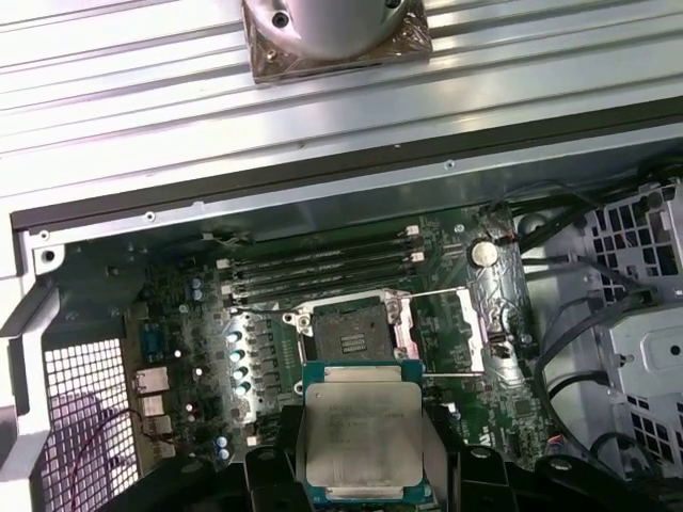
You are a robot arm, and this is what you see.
**Please report the distance between the lens and pixel [370, 348]. In centimeters, please. Answer in a sentence.**
It's 32.9 centimetres away.

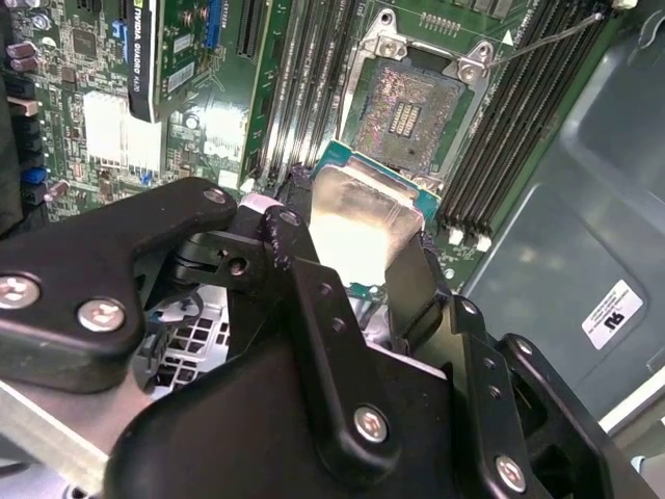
**Please report the distance between the lens and pixel [185, 165]. In centimeters, please. Answer in a sentence.**
It's 26.2 centimetres away.

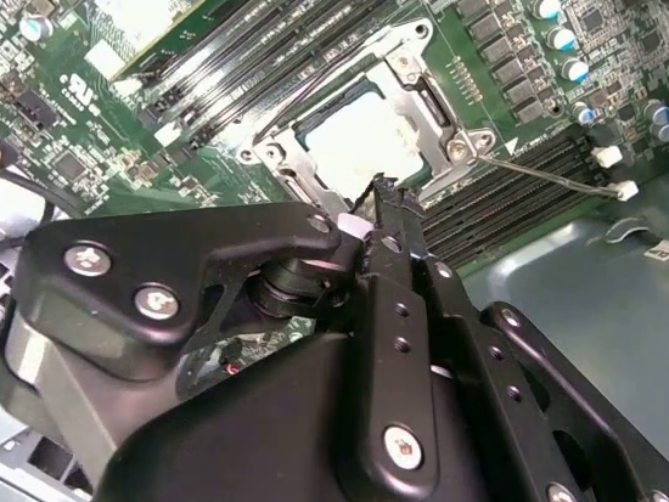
**Please report the distance between the lens and pixel [543, 215]. In centimeters, please. Answer in a sentence.**
It's 23.1 centimetres away.

